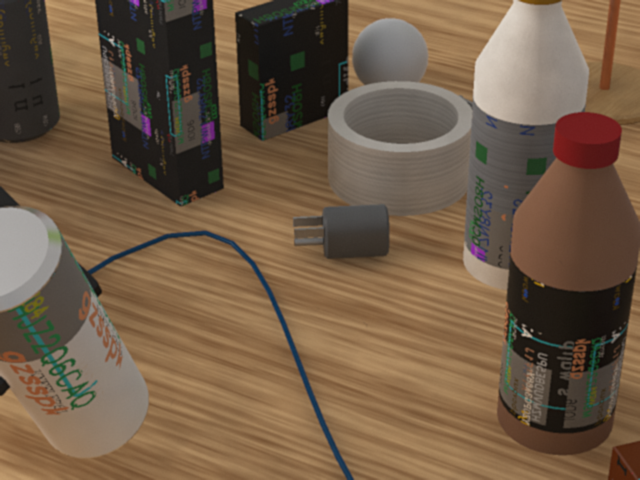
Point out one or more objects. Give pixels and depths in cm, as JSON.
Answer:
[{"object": "ball", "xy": [390, 53], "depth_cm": 97.6}, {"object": "box", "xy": [290, 63], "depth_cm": 94.0}]

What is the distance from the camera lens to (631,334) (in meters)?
0.77

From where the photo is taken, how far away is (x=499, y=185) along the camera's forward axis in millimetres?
771

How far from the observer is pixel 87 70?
105.3 centimetres

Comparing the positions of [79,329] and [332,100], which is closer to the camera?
[79,329]

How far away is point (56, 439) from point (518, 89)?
30.9cm

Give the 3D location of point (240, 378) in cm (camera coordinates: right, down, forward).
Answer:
(-4.4, 7.6, 74.3)

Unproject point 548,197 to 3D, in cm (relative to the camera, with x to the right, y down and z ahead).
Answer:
(10.6, -2.0, 62.7)

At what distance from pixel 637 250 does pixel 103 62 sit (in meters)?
0.41

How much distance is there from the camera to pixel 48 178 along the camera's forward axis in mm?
919

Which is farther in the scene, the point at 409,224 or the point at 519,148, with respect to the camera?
the point at 409,224

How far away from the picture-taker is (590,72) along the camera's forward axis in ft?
3.36

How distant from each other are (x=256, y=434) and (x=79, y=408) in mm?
135

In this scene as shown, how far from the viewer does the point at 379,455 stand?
27.21 inches

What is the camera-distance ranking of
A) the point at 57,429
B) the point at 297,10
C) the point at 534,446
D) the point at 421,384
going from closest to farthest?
the point at 57,429 → the point at 534,446 → the point at 421,384 → the point at 297,10

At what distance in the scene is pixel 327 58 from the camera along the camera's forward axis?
0.96 m

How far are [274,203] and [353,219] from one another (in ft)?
0.29

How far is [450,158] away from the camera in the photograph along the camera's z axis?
2.838ft
